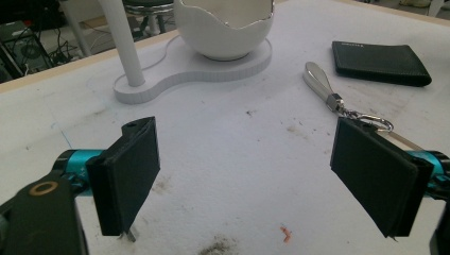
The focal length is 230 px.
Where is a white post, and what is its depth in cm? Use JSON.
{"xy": [119, 21], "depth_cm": 23.7}
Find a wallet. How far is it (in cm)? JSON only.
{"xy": [387, 64], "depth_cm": 31.7}
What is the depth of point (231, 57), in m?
0.314
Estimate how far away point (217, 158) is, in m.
0.217
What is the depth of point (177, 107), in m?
0.274
